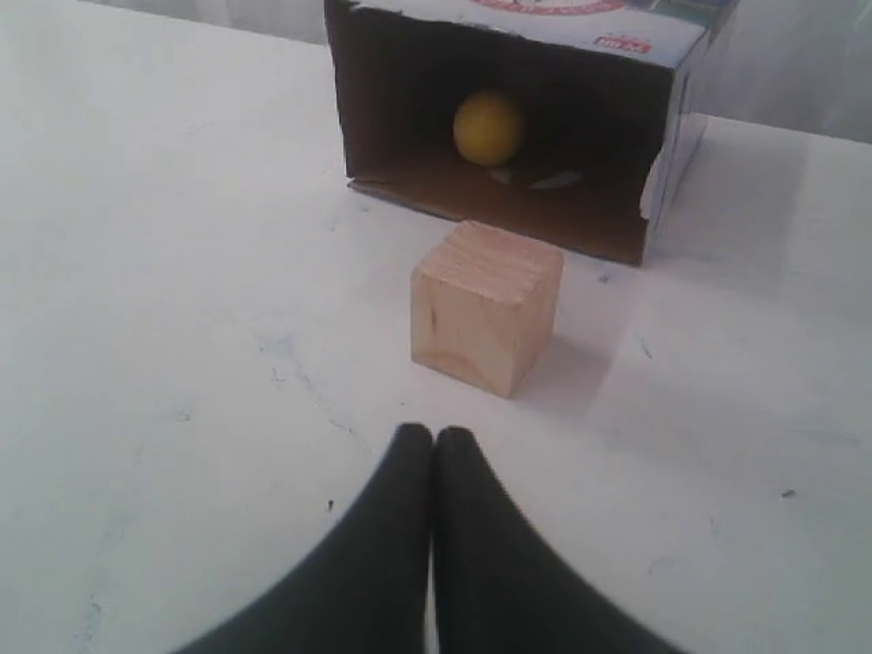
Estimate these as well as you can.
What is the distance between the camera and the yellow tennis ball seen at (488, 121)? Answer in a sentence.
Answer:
In this image, the depth of the yellow tennis ball seen at (488, 121) is roughly 51.9cm.
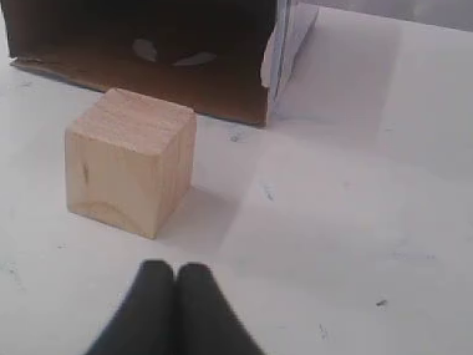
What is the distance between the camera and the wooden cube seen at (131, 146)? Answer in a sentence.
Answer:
In this image, the depth of the wooden cube seen at (131, 146) is roughly 33.7cm.
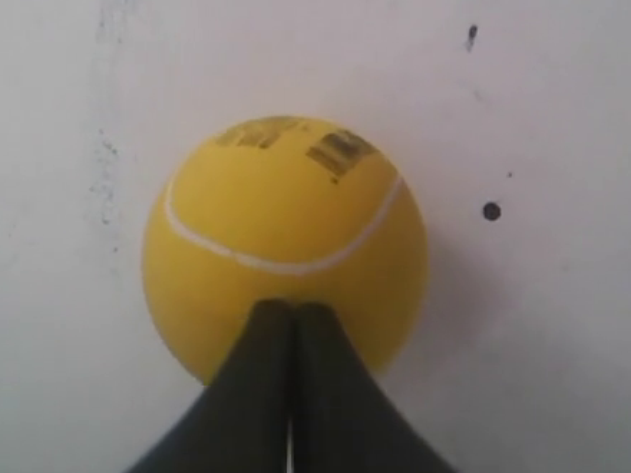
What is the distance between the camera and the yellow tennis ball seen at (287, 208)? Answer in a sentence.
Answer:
In this image, the depth of the yellow tennis ball seen at (287, 208) is roughly 12.4cm.
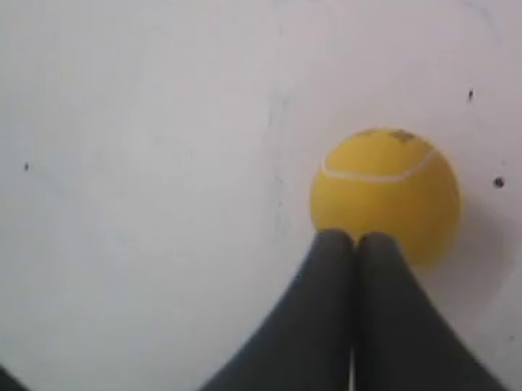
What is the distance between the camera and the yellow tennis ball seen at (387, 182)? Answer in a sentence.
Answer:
In this image, the depth of the yellow tennis ball seen at (387, 182) is roughly 25.0cm.
